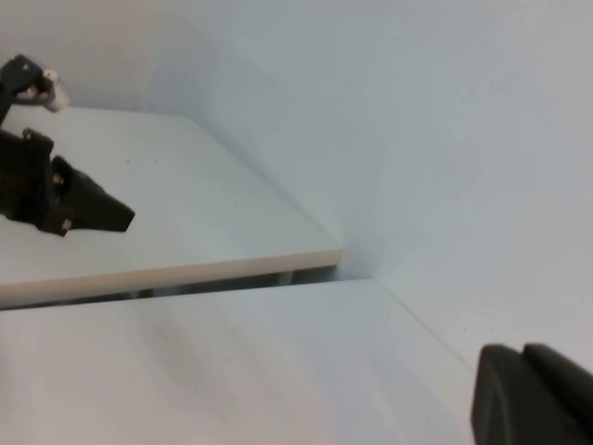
**Question:** Please report the distance between the lens and the spot at pixel x=550, y=210. Round it.
**Answer:** approx. 64 cm

**Question:** Need depth of the spot at pixel x=236, y=102 from the camera. Round it.
**Answer:** approx. 121 cm

**Question:** Could you work out the distance between the spot at pixel x=396, y=388 and the spot at pixel x=78, y=155? Round it.
**Answer:** approx. 68 cm

